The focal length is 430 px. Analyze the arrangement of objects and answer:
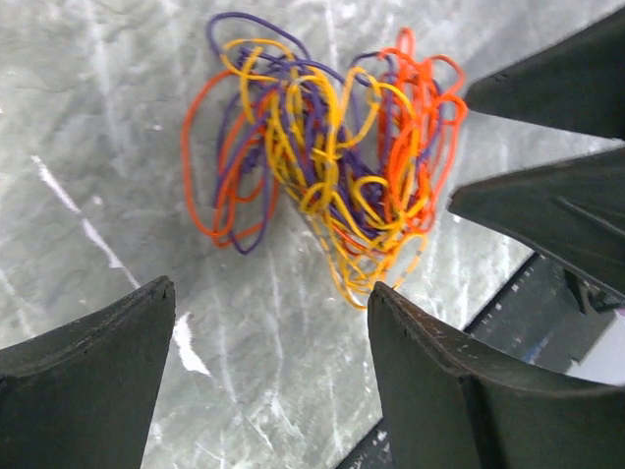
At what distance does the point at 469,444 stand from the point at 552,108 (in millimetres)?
185

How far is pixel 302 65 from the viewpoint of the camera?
0.178 m

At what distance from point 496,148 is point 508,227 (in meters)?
0.132

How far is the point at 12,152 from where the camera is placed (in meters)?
0.139

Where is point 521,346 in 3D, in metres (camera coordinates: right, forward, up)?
(0.155, 0.323, -0.084)

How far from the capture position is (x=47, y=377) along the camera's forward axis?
2.65 inches

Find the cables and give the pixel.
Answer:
[325, 166]

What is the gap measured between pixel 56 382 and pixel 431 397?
0.069 m

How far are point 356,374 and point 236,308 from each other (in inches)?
3.45

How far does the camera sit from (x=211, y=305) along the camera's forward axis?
18.7 cm

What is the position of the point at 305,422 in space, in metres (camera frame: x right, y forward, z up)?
(-0.004, 0.225, -0.100)

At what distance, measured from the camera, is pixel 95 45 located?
14.8 centimetres

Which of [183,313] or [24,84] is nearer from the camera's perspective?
[24,84]

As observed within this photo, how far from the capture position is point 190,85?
0.169m

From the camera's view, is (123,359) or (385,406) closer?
(123,359)

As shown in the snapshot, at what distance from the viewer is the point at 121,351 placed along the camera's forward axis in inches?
3.83

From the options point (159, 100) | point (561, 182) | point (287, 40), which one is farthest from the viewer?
point (287, 40)

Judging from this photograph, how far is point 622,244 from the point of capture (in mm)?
153
